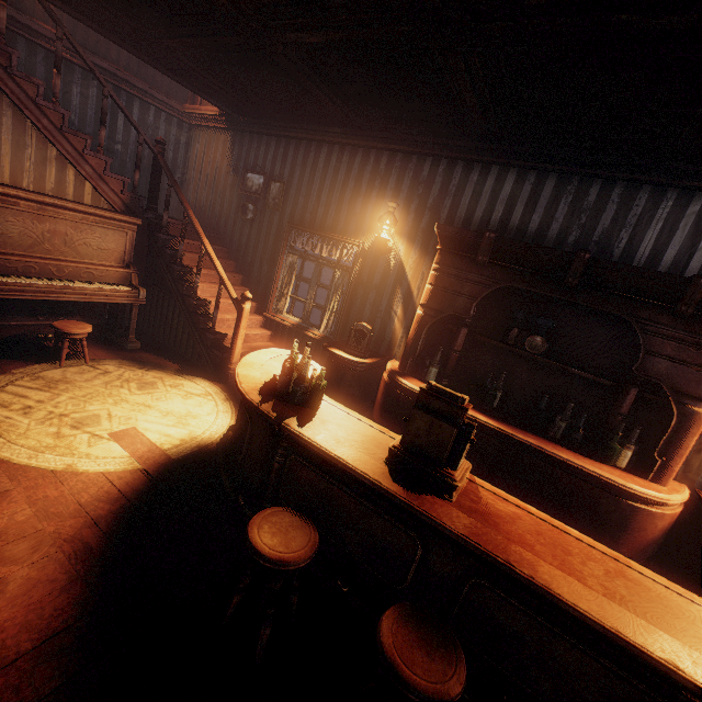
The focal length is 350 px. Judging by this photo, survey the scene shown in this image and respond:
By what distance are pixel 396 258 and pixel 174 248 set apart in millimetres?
3671

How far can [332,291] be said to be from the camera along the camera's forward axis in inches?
220

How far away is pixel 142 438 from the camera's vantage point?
11.1ft

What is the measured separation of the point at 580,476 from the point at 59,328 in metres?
5.88

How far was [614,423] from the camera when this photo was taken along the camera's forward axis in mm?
3605

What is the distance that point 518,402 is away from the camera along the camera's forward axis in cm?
434

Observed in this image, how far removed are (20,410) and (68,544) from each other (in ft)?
5.82

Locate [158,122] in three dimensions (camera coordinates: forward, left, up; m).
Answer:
(6.57, 3.60, 4.28)

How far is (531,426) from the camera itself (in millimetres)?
3957

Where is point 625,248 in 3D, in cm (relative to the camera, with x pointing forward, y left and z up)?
(375, -293, 110)

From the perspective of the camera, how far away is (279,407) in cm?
267

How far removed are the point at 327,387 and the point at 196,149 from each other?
571cm

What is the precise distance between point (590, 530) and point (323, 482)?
2.81 meters

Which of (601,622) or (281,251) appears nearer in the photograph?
(601,622)

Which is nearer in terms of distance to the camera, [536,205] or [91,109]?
[536,205]

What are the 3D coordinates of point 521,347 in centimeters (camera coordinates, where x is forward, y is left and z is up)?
(404, -196, 4)

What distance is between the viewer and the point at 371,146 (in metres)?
5.03

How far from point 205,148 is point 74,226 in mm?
3365

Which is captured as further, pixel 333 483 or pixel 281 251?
pixel 281 251

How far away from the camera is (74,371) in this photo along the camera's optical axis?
419 centimetres

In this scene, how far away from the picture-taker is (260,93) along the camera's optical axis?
15.9 feet

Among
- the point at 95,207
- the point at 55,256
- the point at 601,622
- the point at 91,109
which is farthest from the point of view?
the point at 91,109

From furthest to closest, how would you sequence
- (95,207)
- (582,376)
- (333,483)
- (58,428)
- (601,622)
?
(95,207), (582,376), (58,428), (333,483), (601,622)
